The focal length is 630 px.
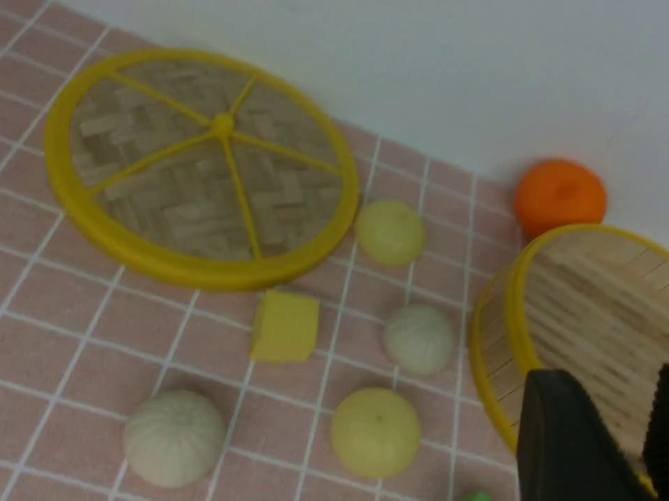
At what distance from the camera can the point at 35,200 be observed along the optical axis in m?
0.43

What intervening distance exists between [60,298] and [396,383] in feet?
0.73

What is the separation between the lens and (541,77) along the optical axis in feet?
1.64

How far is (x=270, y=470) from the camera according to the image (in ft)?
1.23

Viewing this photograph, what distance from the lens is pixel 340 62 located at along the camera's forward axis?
1.747 ft

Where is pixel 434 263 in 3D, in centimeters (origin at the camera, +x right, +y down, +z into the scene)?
(8.3, 1.1, 51.7)

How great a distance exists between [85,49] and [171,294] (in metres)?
0.23

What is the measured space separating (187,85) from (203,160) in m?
0.08

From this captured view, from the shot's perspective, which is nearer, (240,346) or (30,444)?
(30,444)

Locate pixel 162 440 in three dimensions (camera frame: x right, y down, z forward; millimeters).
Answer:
(-92, 102, 343)

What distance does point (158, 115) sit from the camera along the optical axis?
1.546ft

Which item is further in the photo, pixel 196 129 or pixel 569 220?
pixel 569 220

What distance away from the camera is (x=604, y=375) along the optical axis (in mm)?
487

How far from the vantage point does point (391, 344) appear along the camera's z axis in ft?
1.45

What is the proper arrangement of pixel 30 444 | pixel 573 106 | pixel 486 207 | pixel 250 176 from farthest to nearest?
pixel 486 207 > pixel 573 106 > pixel 250 176 > pixel 30 444

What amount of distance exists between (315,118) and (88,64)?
182 millimetres

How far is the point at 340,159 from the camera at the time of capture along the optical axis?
1.715ft

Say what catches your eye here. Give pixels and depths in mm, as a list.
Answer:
- steamer basket (515, 305): 426 mm
- lid (201, 168): 452 mm
